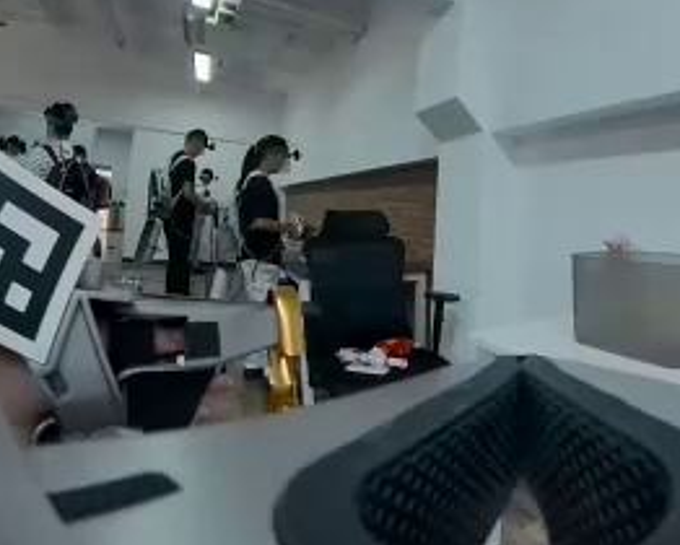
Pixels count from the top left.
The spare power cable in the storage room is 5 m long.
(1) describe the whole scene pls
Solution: The view is from a gripper in a white room with ceiling lights, with its dark textured fingers in the foreground. Several people with headgear and backpack-style rigs stand in the background on the left, and a black office chair with some white and red items on its seat is near the middle. A grey bin sits on a white shelf at the right, and part of a black-and-white marker shows at the left edge.
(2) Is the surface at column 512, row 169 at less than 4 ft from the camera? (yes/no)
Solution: no
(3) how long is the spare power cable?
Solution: The spare power cable is 5 m long.
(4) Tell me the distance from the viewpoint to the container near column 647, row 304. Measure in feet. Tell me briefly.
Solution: It's roughly 2.3 ft from the lens.
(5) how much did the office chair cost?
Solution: Can't tell from a photo.
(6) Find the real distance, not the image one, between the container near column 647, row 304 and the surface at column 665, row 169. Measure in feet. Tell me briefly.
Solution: Estimated: 1.9 ft.
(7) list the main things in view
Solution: Black office chair, several people wearing headgear, a black-and-white square marker, a grey bin on a shelf, a gold-coloured strip and the dark gripper fingers.
